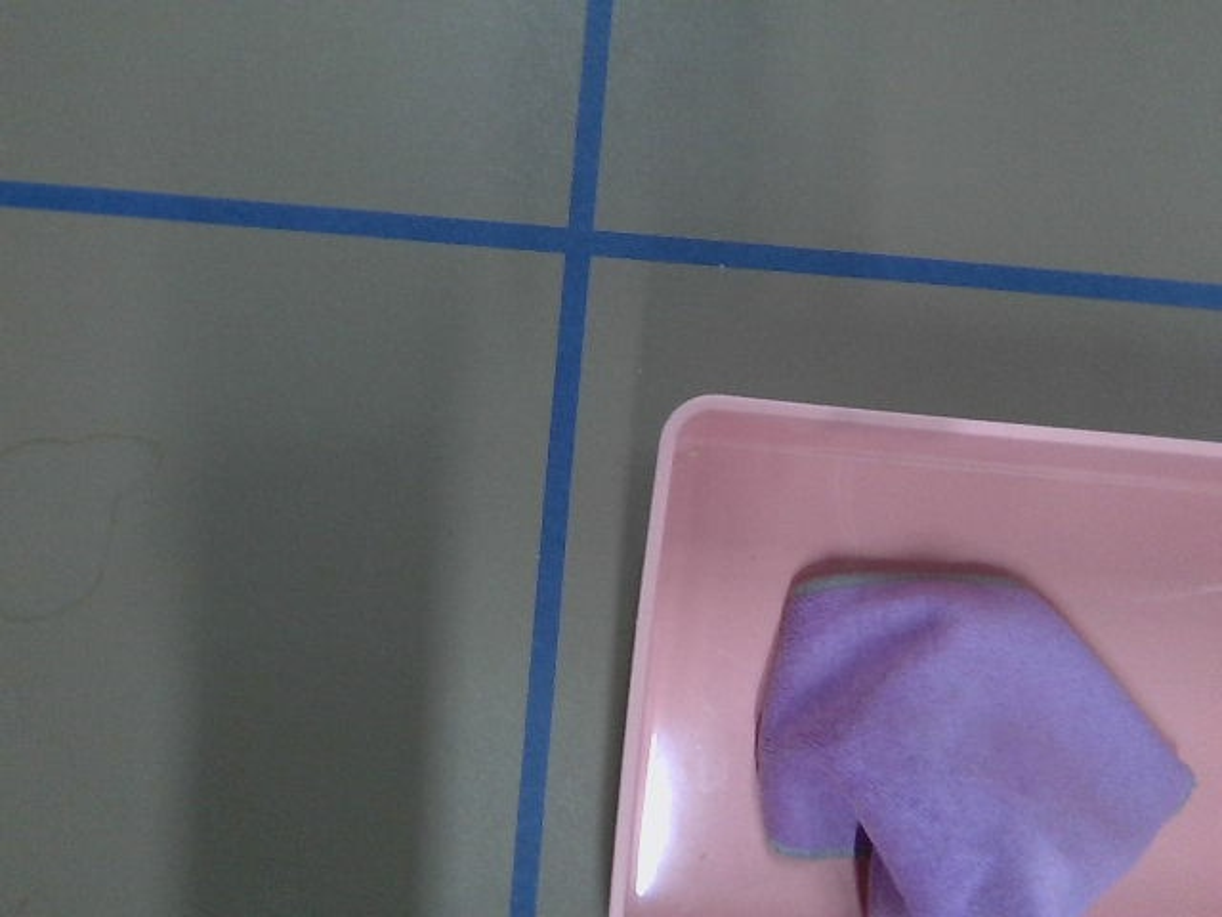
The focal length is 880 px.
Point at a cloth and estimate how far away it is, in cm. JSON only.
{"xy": [940, 715], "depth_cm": 30.3}
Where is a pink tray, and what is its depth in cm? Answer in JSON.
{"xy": [770, 488], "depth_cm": 34.9}
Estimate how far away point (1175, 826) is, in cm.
36.0
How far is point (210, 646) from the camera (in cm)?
34.3
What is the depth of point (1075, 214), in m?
0.357
